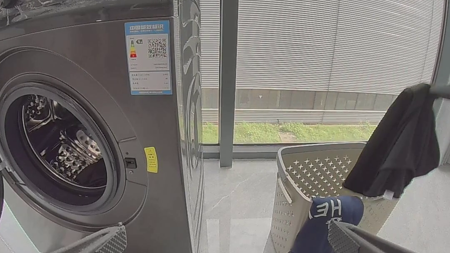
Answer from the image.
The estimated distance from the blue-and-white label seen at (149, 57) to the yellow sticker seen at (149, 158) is 17.5 centimetres.
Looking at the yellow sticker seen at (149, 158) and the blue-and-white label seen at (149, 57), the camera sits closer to the blue-and-white label.
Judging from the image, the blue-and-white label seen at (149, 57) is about 10.8 centimetres long.
